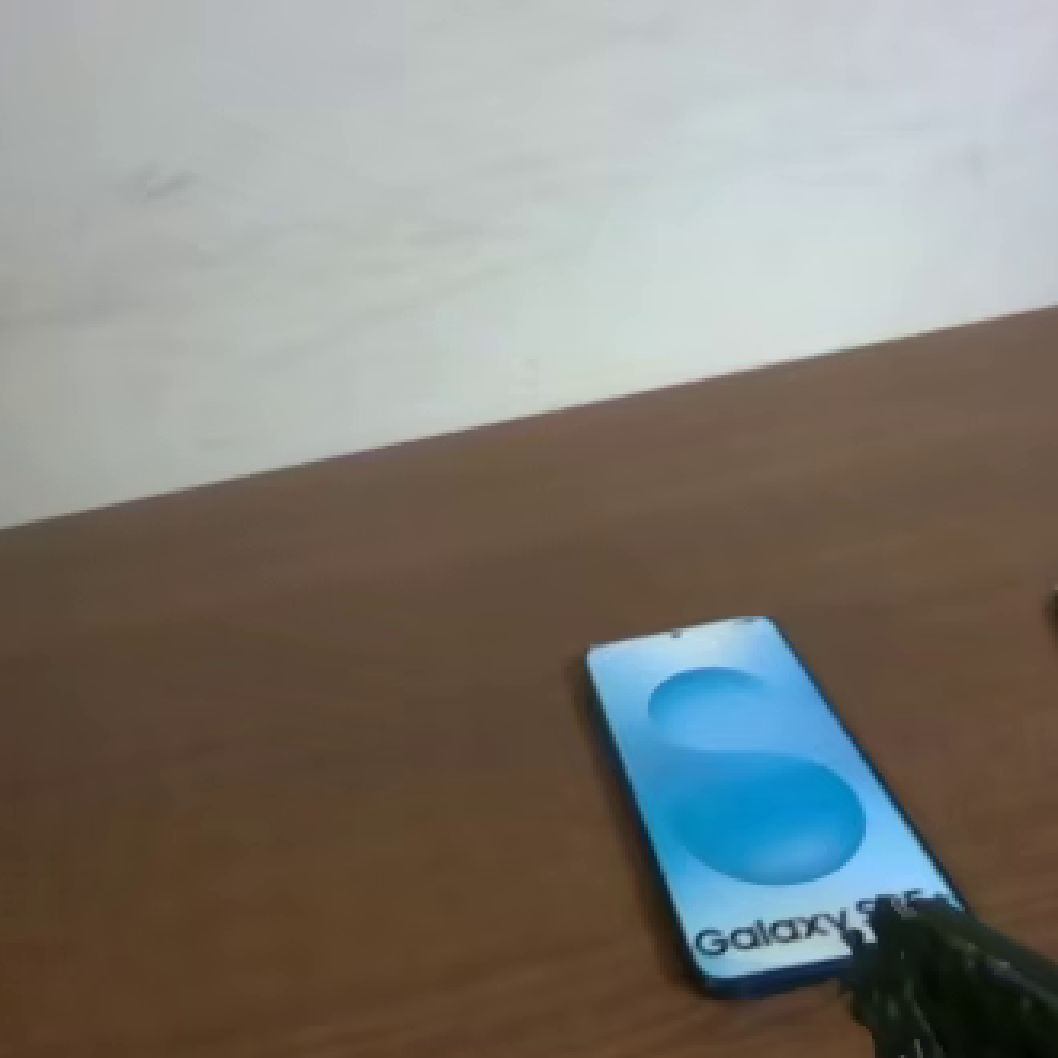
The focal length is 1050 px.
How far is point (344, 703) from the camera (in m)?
0.419
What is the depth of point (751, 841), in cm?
31.0
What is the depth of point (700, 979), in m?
0.280
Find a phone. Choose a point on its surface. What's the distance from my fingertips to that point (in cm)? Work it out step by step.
Where the fingertips would meet: at (396, 947), depth ≈ 9.5 cm
Phone: at (783, 844), depth ≈ 30.7 cm
Ahead = object depth - fingertip depth = 30.7 - 9.5 = 21.2 cm
Right of the fingertips ≈ 11.2 cm
Down from the fingertips ≈ 4.5 cm
Distance = √(ahead² + right² + down²) = √(21.2² + 11.2² + 4.5²) = 24.4 cm
